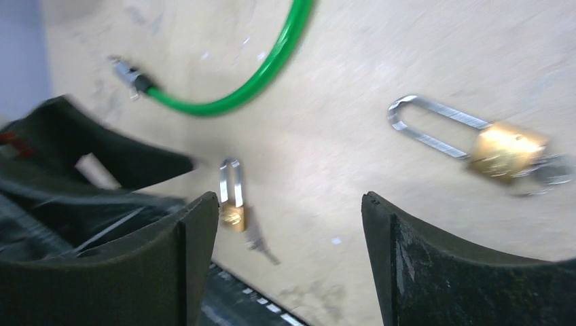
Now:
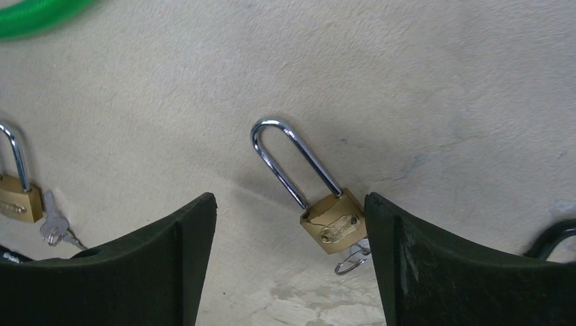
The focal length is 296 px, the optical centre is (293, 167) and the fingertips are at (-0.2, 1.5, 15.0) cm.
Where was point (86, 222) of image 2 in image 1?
[273, 228]
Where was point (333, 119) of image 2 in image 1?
[447, 77]
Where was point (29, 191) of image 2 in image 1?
[241, 206]
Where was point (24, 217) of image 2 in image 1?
[236, 227]
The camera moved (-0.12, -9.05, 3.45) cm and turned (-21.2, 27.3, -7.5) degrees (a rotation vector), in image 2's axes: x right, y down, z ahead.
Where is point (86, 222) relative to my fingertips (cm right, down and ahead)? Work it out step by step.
Same point in image 1: (273, 228)
Lens distortion: small
Without the rotation = (273, 228) rotated by (21.2, -27.3, 7.5) degrees = (111, 102)
Shift in y = 102 - 222 = -120 px
Pixels from centre = 102 - 167 = -65 px
Depth = (focal length * move down - pixels from centre * move ahead) / shift = (296 * (-9.05) - (-65) * 3.45) / (-120) = (-2678.8 - (-224.25)) / (-120) = -2454.55 / (-120) = 20.5 cm
Right of the camera ≈ -14.5 cm
Down from the camera ≈ 3.8 cm
Offset = (right, down, depth) - fingertips = (-14.5, 3.8, 20.5) - (-0.2, 1.5, 15.0) = (-14.3, 2.3, 5.5) cm
If I closed now, would that point be between the fingertips? no
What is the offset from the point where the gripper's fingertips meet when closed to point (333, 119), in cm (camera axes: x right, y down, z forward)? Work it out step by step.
Same point in image 1: (447, 77)
Lens distortion: small
Without the rotation = (447, 77) rotated by (21.2, -27.3, 7.5) degrees = (323, -28)
Shift in y = -28 - 119 = -147 px
Pixels from centre = -28 - 167 = -195 px
Depth = (focal length * move down - pixels from centre * move ahead) / shift = (296 * (-9.05) - (-195) * 3.45) / (-147) = (-2678.8 - (-672.75)) / (-147) = -2006.05 / (-147) = 13.6 cm
Right of the camera = (x - centre x) * depth / focal length = (333 - 293) * 13.6 / 296 = 1.8 cm
Down from the camera = (y - centre y) * depth / focal length = (119 - 167) * 13.6 / 296 = -2.2 cm
Offset = (right, down, depth) - fingertips = (1.8, -2.2, 13.6) - (-0.2, 1.5, 15.0) = (2.0, -3.7, -1.4) cm
If I closed now, would that point be between the fingertips? no
